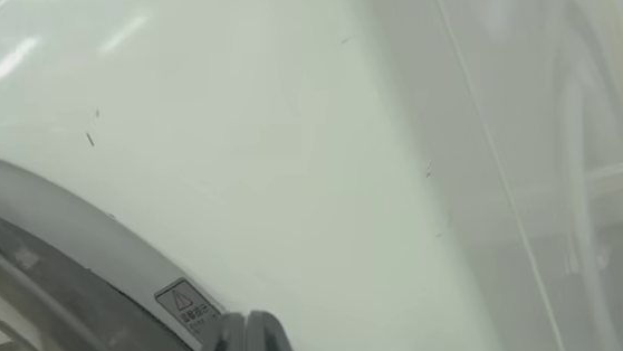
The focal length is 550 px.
What's the camera depth reading for the washing machine near (x=242, y=117)? [cm]
~15.6 centimetres
Measure the straight-line distance from the washing machine near (x=242, y=117) to the surface at (x=414, y=34). [cm]
~5.0 centimetres
Verify: the surface at (x=133, y=82) has smaller depth from the camera than the surface at (x=24, y=174).
yep
Find the distance between the surface at (x=414, y=34) and the camera. [cm]
~15.1 centimetres
Please report the distance between the lens and the surface at (x=72, y=26). [cm]
~17.3 centimetres
Estimate the distance from the camera to the surface at (x=146, y=350). [cm]
~17.0 centimetres
